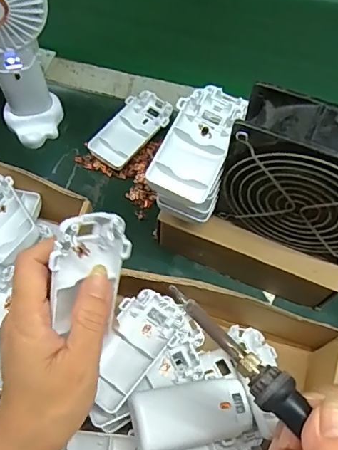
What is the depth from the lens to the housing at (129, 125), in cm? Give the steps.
Edges: (159, 97), (102, 162)
Physical span across the view ≈ 9.2 cm
Span in pixels = √((159 - 102)² + (162 - 97)²) = 86 px
Focal length ≈ 450 px
Depth = focal length · physical span / span in pixels = 450 · 9.2 / 86 = 48.1 cm
